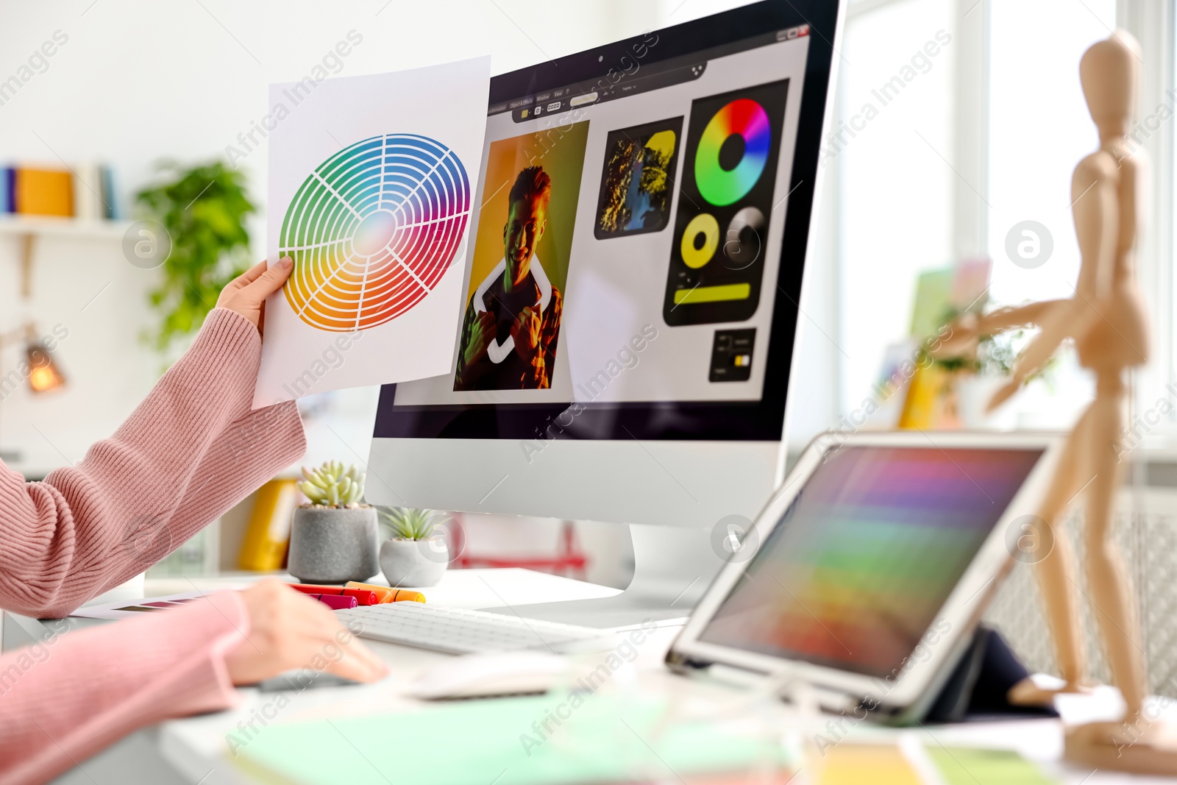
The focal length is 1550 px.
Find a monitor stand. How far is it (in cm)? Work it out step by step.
Position in the image: (649, 588)
Endpoints: (482, 608), (717, 555)
Size in the image = √((717 - 482)² + (608 - 555)²) = 241 px
True size ≈ 20.3 cm
Distance from the camera = focal length · true size / size in the image = 1550 · 20.3 / 241 = 130.6 cm
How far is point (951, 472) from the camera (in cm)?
92.5
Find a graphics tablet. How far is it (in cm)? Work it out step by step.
Position in the image: (872, 563)
Endpoints: (678, 669), (1059, 443)
Size in the image = √((1059 - 678)² + (669 - 443)²) = 443 px
True size ≈ 26.3 cm
Distance from the camera = focal length · true size / size in the image = 1550 · 26.3 / 443 = 92.0 cm
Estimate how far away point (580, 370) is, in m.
1.240
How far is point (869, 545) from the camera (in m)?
0.928
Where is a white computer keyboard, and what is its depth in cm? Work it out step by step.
Position in the image: (468, 630)
Endpoints: (340, 618), (611, 641)
Size in the image = √((611 - 340)² + (641 - 618)²) = 272 px
True size ≈ 19.5 cm
Distance from the camera = focal length · true size / size in the image = 1550 · 19.5 / 272 = 111.1 cm
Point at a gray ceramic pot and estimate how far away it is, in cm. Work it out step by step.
Position in the image: (333, 545)
Endpoints: (291, 549), (378, 541)
Size in the image = √((378 - 291)² + (549 - 541)²) = 87 px
True size ≈ 8.2 cm
Distance from the camera = focal length · true size / size in the image = 1550 · 8.2 / 87 = 146.1 cm
